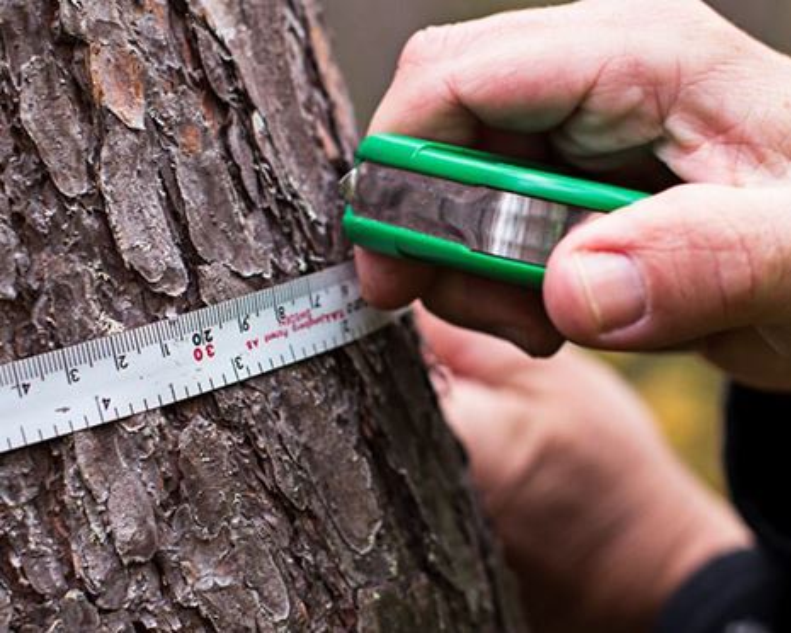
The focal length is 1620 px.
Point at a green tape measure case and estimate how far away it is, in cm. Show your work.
Pixel: (465, 206)
Edge pixels: (346, 193), (645, 196)
Apparent size = sqrt((645 - 346)**2 + (196 - 193)**2) = 299 px
Real size ~ 6.5 cm
Depth = focal length * real size / apparent size = 1620 * 6.5 / 299 = 35.2 cm
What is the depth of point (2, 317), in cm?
32.6
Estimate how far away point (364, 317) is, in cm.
38.8
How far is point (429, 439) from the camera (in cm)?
40.2
